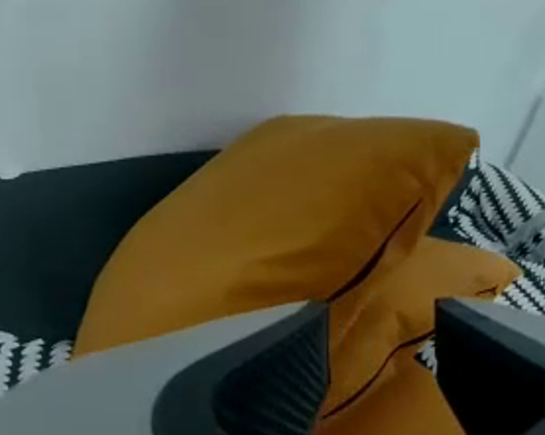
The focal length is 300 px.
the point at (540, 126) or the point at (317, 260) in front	the point at (317, 260)
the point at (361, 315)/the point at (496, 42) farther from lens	the point at (496, 42)
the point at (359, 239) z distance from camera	22 cm
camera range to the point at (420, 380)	36 cm
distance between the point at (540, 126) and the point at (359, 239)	128 cm
